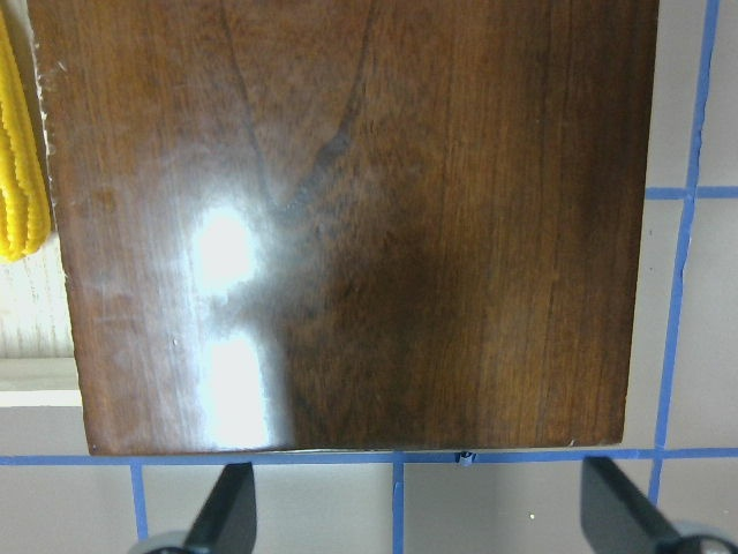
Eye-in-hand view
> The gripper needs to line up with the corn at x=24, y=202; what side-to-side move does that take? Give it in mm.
left by 201 mm
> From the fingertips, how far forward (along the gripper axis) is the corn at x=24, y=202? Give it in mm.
136 mm
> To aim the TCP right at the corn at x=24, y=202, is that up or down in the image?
up
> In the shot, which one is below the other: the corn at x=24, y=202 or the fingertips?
the fingertips
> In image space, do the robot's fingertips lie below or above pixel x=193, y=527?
above
